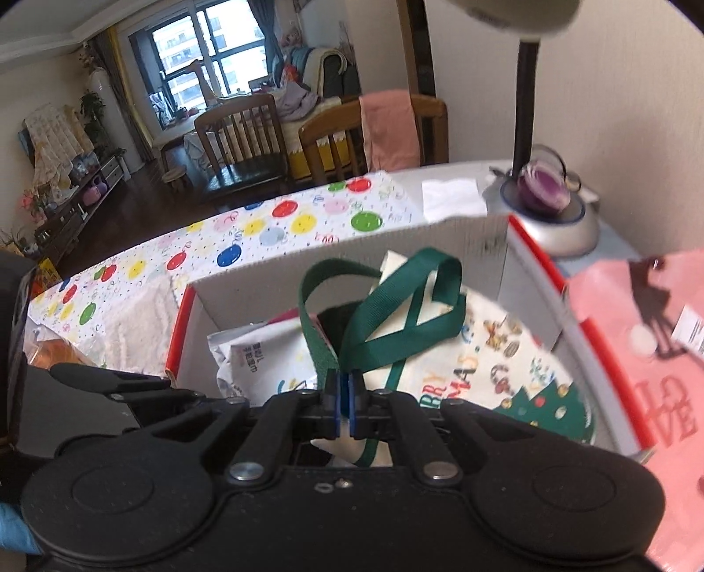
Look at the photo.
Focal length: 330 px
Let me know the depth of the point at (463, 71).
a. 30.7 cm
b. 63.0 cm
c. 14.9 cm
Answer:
b
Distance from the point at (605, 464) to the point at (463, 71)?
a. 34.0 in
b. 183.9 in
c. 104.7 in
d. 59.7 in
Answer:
a
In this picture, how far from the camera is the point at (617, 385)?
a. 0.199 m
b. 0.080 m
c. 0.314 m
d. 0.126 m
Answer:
d
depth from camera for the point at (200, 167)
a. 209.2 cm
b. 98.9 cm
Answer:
a
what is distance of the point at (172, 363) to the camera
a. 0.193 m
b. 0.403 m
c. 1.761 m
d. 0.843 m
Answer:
a
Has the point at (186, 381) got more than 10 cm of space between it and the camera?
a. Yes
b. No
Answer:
a
